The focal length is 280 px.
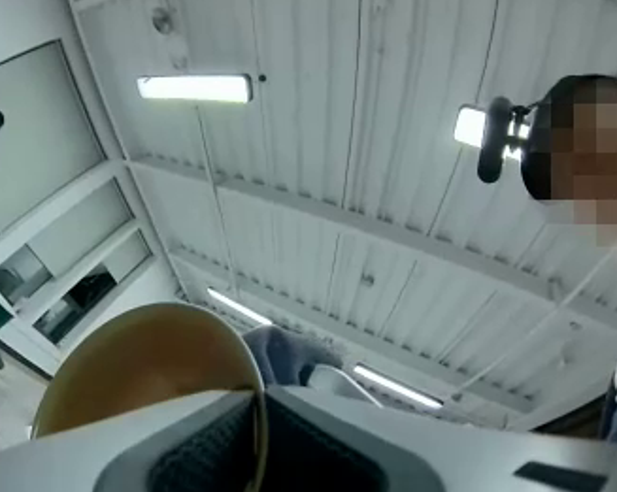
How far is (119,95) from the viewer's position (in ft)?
8.648

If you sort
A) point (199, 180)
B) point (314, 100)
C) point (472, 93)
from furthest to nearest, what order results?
point (199, 180) → point (314, 100) → point (472, 93)

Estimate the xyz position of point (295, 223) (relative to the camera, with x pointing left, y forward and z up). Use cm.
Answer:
(13.1, 292.0, 23.3)

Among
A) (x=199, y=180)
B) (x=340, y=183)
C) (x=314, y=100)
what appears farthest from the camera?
(x=199, y=180)

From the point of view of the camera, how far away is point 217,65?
79.41 inches

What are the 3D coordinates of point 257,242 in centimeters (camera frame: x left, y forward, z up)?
(61.5, 342.9, 4.7)

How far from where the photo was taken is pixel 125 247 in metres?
3.909

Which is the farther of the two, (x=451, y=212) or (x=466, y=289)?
(x=466, y=289)

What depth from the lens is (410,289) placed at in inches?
110.99

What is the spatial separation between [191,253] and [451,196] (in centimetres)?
379.5

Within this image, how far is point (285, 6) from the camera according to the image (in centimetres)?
154.4

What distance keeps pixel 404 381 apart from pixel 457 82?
142.83 inches

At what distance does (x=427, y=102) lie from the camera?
1674 millimetres

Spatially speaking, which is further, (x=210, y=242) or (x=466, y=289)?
(x=210, y=242)

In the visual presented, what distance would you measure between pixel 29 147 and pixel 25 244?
3.845 feet

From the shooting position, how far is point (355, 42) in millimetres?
1577

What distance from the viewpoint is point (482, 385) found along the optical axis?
317.1cm

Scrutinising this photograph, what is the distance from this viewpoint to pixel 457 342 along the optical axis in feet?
9.833

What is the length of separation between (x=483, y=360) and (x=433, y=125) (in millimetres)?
2673

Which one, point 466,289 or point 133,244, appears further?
point 133,244

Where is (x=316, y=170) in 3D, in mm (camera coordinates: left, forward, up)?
(-73, 2383, 635)

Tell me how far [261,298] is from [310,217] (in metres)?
1.871

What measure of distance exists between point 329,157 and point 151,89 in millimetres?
1588
